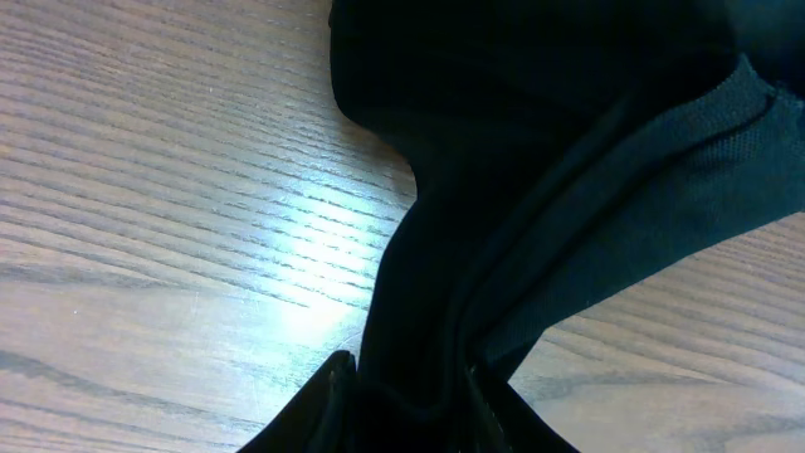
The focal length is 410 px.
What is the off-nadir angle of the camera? 20°
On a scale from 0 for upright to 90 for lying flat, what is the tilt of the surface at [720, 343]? 90°
